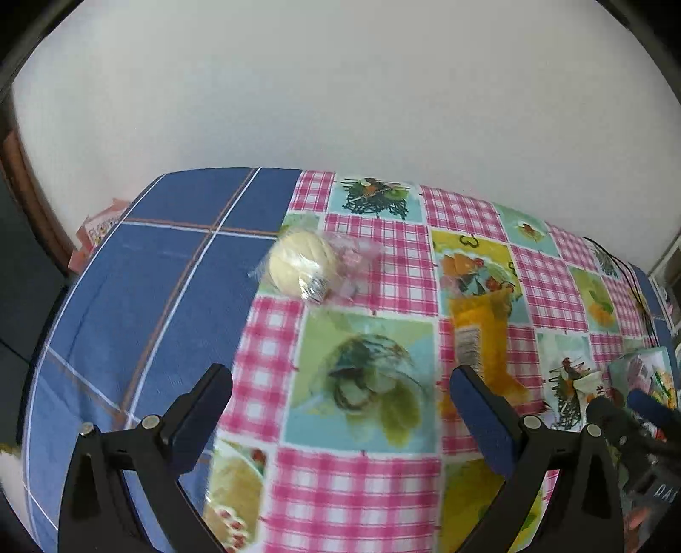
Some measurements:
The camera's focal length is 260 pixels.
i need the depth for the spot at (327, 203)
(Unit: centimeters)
30.6 cm
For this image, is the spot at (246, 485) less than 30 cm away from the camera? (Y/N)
Y
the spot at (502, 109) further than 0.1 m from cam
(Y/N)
Y
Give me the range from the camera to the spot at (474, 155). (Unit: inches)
11.7 in
